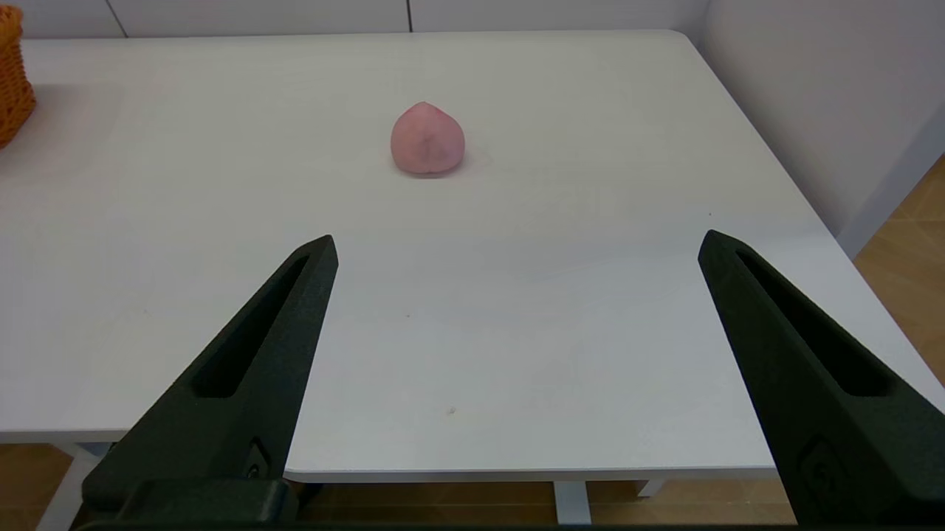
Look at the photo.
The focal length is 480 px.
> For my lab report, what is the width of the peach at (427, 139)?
Looks like 2.5 inches.
